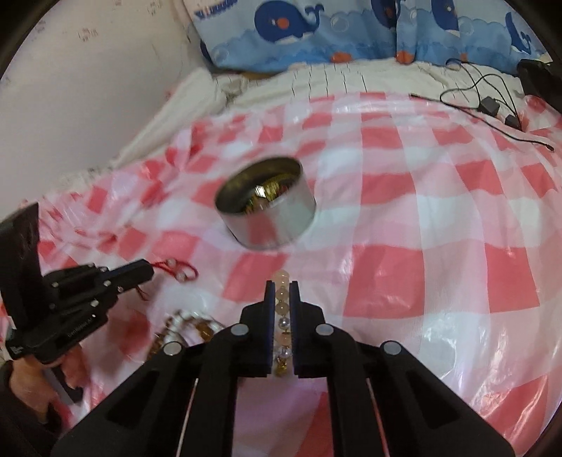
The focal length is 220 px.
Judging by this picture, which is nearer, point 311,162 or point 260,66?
point 311,162

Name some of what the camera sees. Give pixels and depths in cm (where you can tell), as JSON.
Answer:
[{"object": "tin", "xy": [267, 211], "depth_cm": 18.0}, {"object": "bead bracelet", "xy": [283, 316]}]

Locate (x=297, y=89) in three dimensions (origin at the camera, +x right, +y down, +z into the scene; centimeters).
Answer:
(4.6, -44.8, 55.2)

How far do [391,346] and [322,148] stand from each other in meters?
0.279

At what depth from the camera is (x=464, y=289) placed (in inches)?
3.92

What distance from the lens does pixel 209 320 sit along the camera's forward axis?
6.59 inches

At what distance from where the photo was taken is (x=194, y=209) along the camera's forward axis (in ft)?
0.865

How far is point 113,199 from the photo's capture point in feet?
1.223

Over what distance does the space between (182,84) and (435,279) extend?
86.9cm

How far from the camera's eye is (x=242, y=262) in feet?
0.684

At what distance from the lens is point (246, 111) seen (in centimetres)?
59.8

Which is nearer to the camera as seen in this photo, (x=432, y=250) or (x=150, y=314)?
(x=432, y=250)

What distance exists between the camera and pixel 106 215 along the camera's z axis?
34.5 cm

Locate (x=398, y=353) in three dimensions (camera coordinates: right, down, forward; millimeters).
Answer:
(41, 42, 61)

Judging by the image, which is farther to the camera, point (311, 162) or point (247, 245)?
point (311, 162)

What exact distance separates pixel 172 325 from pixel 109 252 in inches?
9.26

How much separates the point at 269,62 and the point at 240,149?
1.902 ft

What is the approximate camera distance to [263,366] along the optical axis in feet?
0.208
